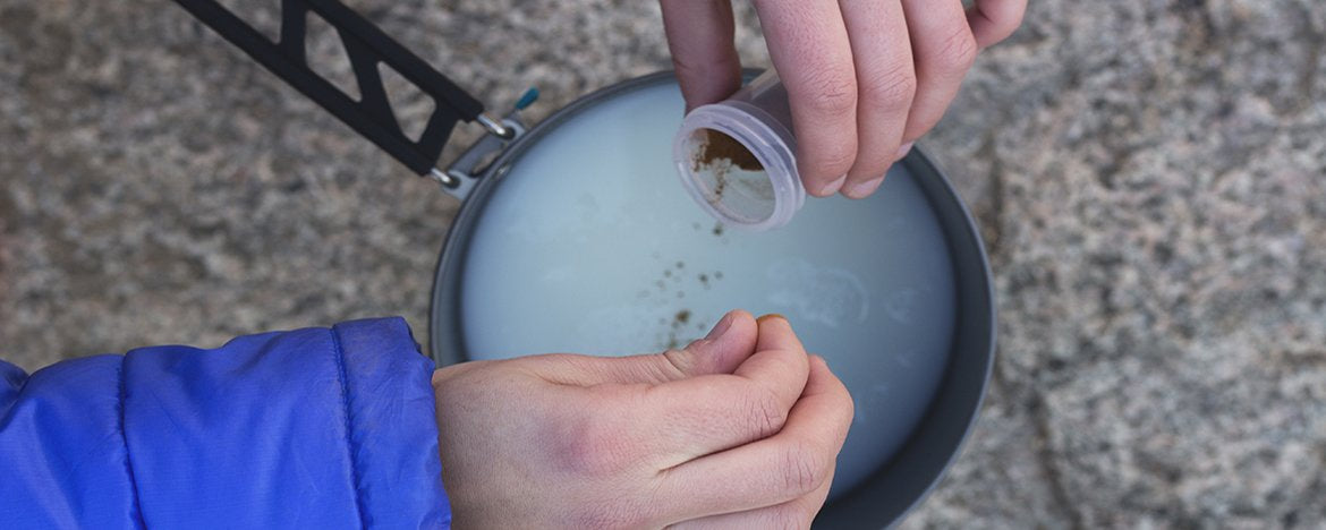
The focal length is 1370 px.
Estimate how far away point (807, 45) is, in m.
0.342
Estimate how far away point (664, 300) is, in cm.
42.7
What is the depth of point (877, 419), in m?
0.429
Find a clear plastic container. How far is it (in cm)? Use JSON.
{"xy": [742, 156], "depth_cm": 38.7}
